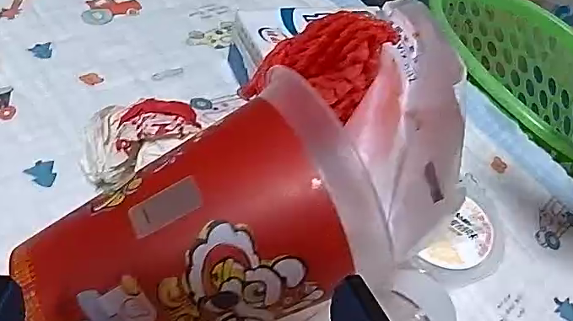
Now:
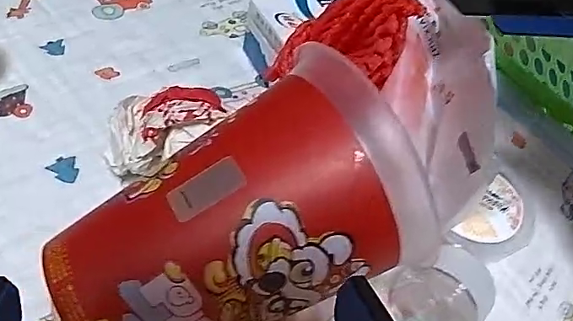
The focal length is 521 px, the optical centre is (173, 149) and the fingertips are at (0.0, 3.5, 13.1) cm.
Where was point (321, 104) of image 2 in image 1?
[283, 130]
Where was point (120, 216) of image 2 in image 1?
[83, 228]
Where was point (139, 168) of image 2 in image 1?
[112, 178]
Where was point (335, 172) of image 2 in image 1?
[291, 197]
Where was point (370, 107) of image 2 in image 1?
[331, 136]
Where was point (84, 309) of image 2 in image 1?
[45, 314]
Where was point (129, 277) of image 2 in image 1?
[88, 287]
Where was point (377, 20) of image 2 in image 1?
[350, 46]
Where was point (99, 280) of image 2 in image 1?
[59, 287]
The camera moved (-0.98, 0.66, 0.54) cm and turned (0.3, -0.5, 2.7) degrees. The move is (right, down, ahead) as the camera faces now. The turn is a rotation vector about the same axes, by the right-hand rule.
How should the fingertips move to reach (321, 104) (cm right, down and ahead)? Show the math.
In image 1: (283, 130)
Lens distortion: too large to triangulate
Estimated depth ~ 15.0 cm
Right of the camera = (x - centre x) * depth / focal length = (321 - 173) * 15.0 / 521 = 4.3 cm
Down from the camera = (y - centre y) * depth / focal length = (104 - 149) * 15.0 / 521 = -1.3 cm
From the fingertips = (right, down, depth) - fingertips = (4.3, -1.3, 15.0) - (0.0, 3.5, 13.1) = (4.3, -4.8, 1.9) cm
If I closed now, would that point be between the fingertips? no
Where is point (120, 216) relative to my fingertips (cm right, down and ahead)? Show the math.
In image 1: (83, 228)
Lens distortion: small
With the camera's turn undone = (83, 228) rotated by (-0.3, 0.5, -2.7) degrees = (91, 235)
Parallax in x = 91 - 120 = -29 px
Pixels from centre = 91 - 173 = -82 px
Depth = (focal length * move right - pixels from centre * move ahead) / parallax = (521 * (-0.98) - (-82) * 0.54) / (-29) = (-510.58 - (-44.28)) / (-29) = -466.3 / (-29) = 16.1 cm
Right of the camera = (x - centre x) * depth / focal length = (120 - 173) * 16.1 / 521 = -1.6 cm
Down from the camera = (y - centre y) * depth / focal length = (216 - 149) * 16.1 / 521 = 2.1 cm
From the fingertips = (right, down, depth) - fingertips = (-1.6, 2.1, 16.1) - (0.0, 3.5, 13.1) = (-1.6, -1.4, 3.0) cm
If I closed now, would that point be between the fingertips? no
